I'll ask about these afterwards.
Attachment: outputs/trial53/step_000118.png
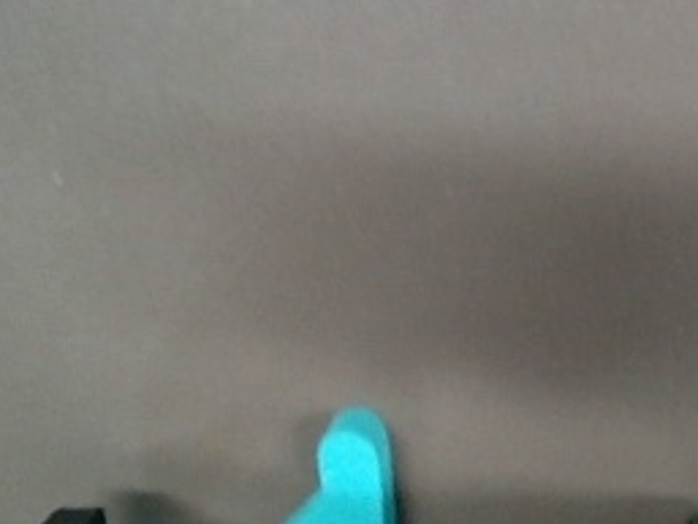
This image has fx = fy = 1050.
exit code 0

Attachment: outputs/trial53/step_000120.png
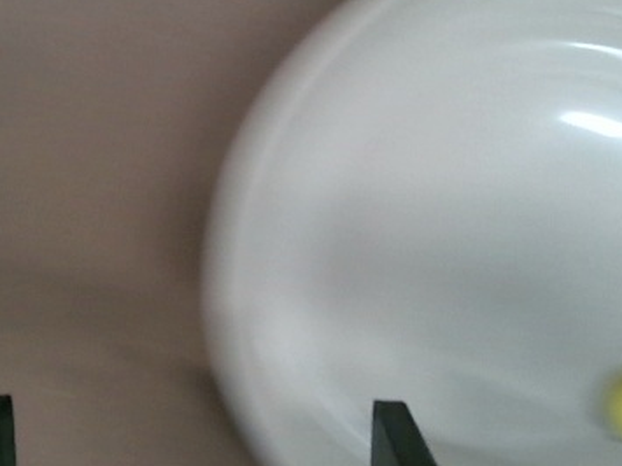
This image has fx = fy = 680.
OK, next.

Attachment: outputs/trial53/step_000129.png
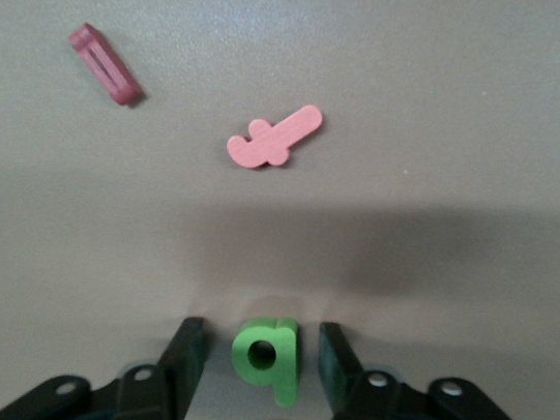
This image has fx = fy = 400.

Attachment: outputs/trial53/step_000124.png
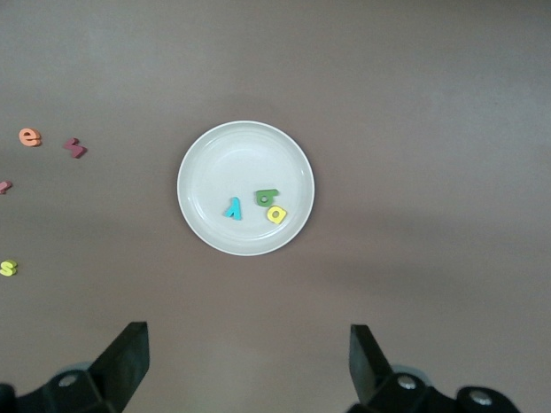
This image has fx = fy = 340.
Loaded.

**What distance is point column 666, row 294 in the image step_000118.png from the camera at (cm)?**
Approx. 14.2 cm

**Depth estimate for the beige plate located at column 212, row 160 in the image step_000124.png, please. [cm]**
Approx. 50.6 cm

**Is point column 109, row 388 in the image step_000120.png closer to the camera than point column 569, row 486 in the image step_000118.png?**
Nope

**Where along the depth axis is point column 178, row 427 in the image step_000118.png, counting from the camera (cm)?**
Approx. 16.1 cm

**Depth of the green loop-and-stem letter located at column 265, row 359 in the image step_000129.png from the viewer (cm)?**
Approx. 15.7 cm

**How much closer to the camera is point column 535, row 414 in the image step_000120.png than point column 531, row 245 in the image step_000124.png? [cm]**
31.1 cm

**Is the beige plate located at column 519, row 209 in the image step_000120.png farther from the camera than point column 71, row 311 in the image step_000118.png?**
Yep

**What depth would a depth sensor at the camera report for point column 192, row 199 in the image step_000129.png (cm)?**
Approx. 14.9 cm

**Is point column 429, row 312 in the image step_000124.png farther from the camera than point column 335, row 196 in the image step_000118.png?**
Yep

